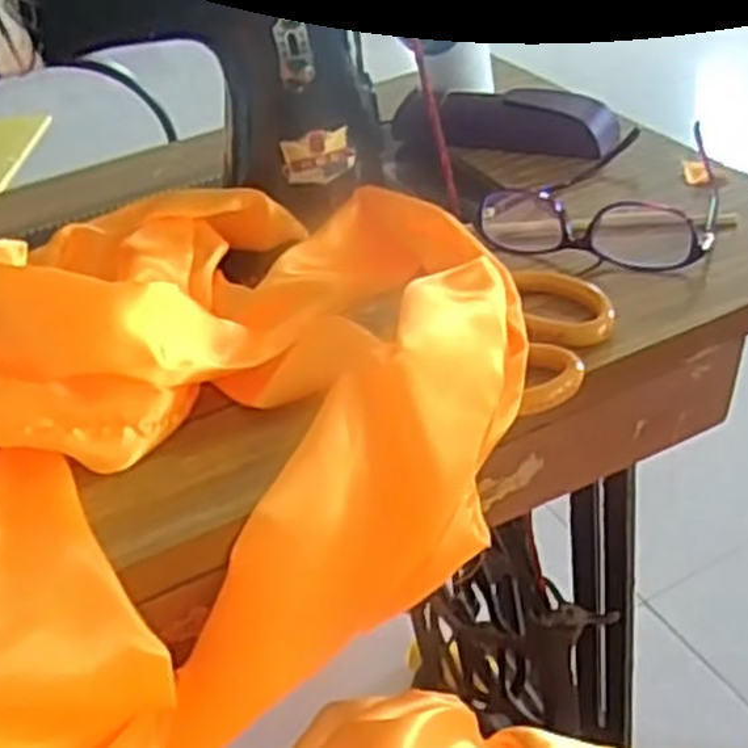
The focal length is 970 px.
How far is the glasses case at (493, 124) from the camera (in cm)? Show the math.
Edge pixels: (395, 111), (622, 129)
Actual span: about 15.4 cm
Span in pixels = sqrt((622 - 395)^2 + (129 - 111)^2) = 228 px
Distance = focal length * actual span / span in pixels = 970 * 15.4 / 228 = 65.5 cm
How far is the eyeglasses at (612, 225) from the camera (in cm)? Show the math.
Edge pixels: (479, 233), (715, 230)
Actual span: about 13.7 cm
Span in pixels = sqrt((715 - 479)^2 + (233 - 230)^2) = 236 px
Distance = focal length * actual span / span in pixels = 970 * 13.7 / 236 = 56.3 cm
